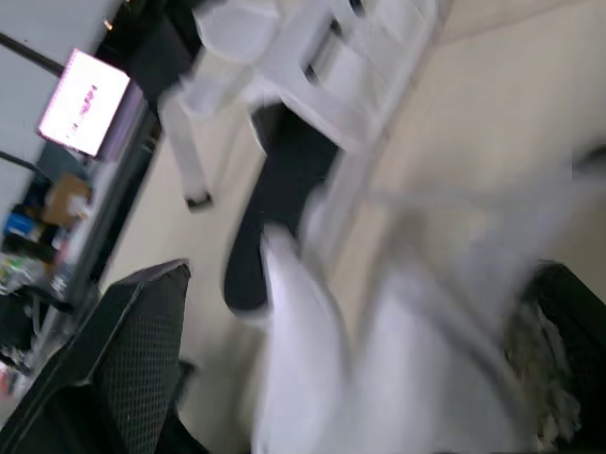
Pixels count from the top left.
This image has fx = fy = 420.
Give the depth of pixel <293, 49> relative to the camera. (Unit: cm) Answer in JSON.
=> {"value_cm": 21.9}
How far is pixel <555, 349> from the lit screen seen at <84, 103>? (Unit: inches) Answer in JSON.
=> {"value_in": 53.9}
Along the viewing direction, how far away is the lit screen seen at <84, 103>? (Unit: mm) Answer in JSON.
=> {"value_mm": 1200}
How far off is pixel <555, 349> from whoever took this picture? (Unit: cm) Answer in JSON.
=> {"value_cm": 7.4}
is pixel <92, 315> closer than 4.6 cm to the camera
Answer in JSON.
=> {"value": false}
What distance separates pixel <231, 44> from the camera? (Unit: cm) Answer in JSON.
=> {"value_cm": 28.3}
